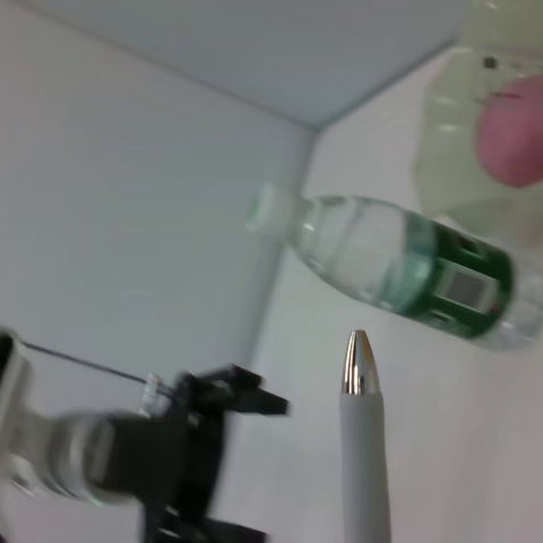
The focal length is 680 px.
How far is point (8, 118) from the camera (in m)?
0.825
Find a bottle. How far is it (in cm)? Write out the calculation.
Location: (393, 259)
Edges: (381, 308), (418, 215)
Span in pixels = sqrt((418 - 381)**2 + (308 - 215)**2) = 100 px
Real span ~ 5.6 cm
Depth = focal length * real span / span in pixels = 680 * 5.6 / 100 = 38.1 cm
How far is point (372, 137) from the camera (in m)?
0.730
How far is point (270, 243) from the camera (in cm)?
89.6
